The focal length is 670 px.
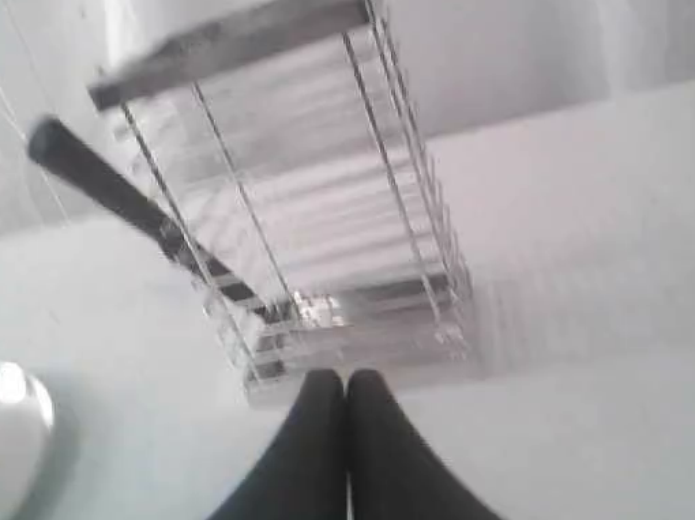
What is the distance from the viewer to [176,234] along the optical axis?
0.38m

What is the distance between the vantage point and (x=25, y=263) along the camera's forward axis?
30.42 inches

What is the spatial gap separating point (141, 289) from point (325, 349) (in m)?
0.25

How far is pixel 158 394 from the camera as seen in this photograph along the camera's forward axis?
478 mm

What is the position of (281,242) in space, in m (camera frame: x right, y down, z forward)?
(-0.062, -0.016, 0.624)

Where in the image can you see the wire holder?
[307, 177]

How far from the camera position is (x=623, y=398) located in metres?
0.36

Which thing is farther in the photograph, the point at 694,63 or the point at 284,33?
the point at 694,63

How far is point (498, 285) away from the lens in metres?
0.48

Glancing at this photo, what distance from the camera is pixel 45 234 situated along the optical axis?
838 mm

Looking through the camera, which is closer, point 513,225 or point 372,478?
point 372,478

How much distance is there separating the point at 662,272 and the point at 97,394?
15.93 inches

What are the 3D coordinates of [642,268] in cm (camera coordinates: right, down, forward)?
(19.4, 0.6, 45.2)

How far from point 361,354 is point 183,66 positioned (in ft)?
0.73

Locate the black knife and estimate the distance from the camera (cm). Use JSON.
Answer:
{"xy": [136, 204], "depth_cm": 35.6}

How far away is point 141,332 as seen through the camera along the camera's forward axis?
0.56m

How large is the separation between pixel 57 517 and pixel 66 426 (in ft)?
0.29

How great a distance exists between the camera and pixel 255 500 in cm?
7.7

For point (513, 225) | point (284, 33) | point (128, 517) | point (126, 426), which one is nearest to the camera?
point (284, 33)
